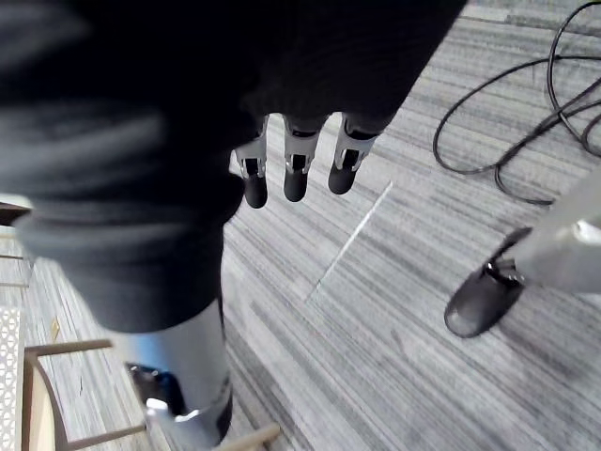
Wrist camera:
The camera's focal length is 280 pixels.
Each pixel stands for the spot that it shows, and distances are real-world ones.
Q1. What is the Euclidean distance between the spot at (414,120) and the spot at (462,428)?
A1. ~53.5 cm

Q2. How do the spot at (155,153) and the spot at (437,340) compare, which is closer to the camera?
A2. the spot at (155,153)

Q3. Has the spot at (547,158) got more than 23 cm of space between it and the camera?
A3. yes

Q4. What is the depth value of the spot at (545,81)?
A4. ~43.8 cm

